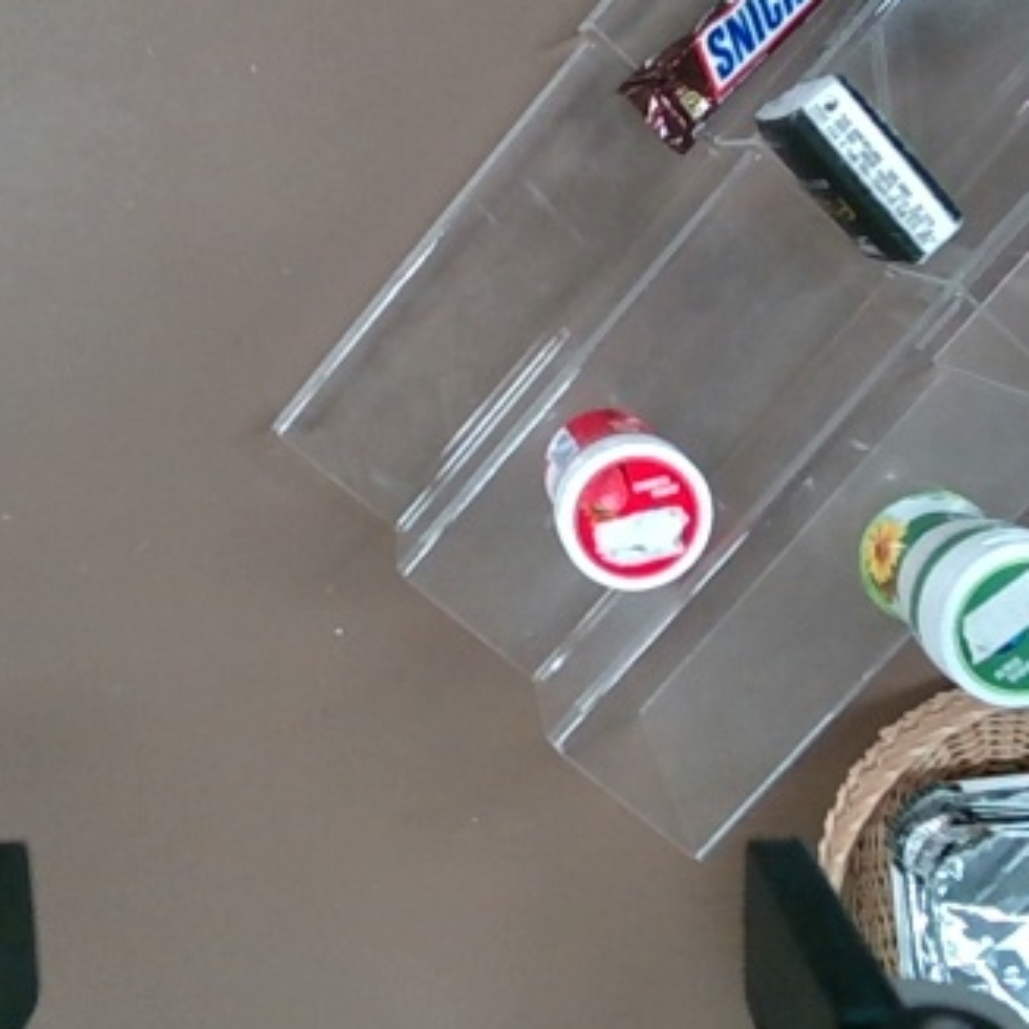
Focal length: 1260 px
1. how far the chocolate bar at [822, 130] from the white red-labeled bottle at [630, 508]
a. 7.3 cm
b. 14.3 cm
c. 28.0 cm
b. 14.3 cm
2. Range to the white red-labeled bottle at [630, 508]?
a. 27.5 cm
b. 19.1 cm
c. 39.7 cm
c. 39.7 cm
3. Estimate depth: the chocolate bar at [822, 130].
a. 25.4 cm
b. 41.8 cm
b. 41.8 cm
